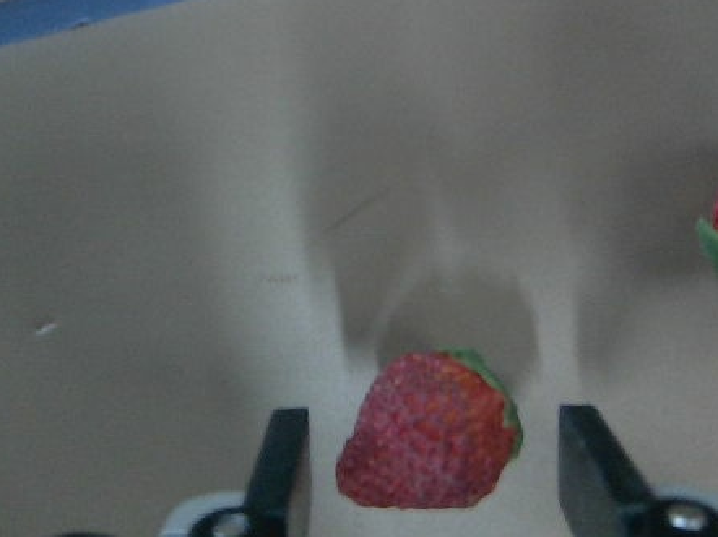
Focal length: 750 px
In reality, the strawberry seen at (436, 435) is 3.5 cm wide.
